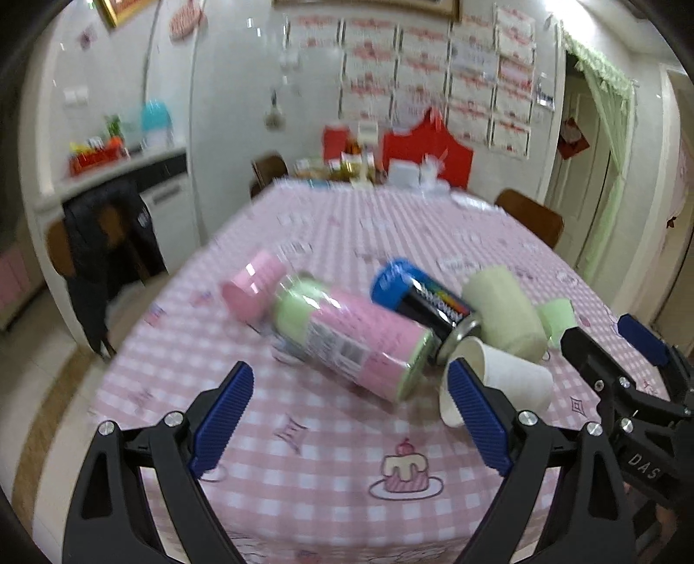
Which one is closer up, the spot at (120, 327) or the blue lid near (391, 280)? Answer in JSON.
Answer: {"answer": "blue lid near (391, 280)"}
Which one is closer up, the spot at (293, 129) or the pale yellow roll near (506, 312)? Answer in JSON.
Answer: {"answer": "pale yellow roll near (506, 312)"}
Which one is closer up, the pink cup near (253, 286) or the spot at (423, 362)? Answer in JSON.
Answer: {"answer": "spot at (423, 362)"}
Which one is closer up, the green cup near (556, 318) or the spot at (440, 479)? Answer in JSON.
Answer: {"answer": "spot at (440, 479)"}
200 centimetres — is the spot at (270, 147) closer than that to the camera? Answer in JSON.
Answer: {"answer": true}
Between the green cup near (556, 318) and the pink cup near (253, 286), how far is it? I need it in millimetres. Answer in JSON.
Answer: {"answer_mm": 356}
